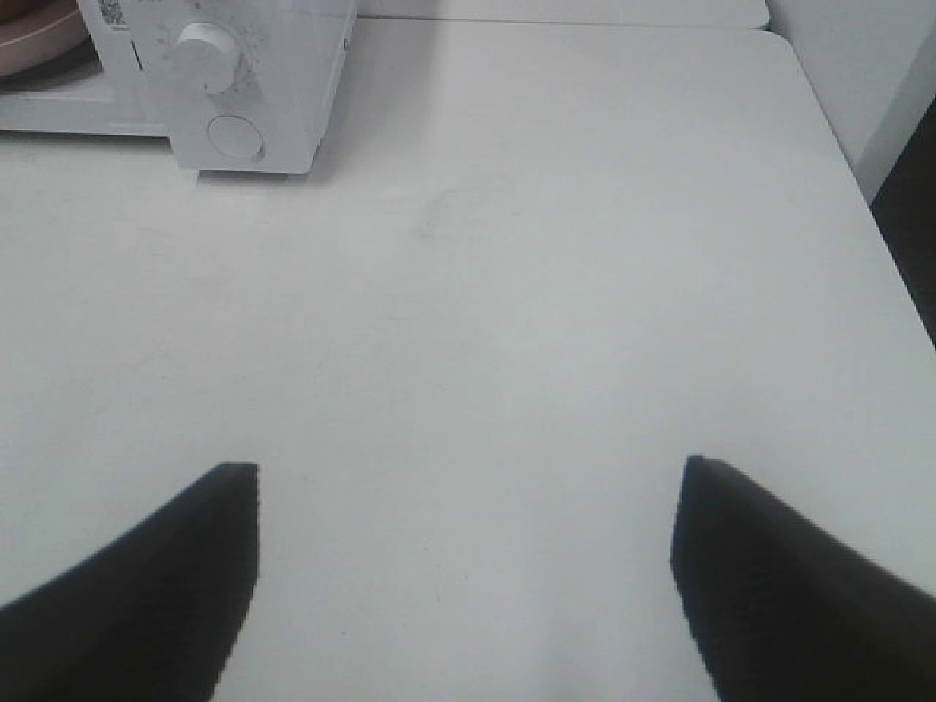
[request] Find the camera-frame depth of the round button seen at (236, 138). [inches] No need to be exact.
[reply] Looks like 19 in.
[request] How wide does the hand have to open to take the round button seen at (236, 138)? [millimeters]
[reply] About 34 mm across.
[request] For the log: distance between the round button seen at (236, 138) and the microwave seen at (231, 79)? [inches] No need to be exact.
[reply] I get 2 in.
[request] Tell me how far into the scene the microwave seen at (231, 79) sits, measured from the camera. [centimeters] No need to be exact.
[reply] The camera is 44 cm from the microwave seen at (231, 79).
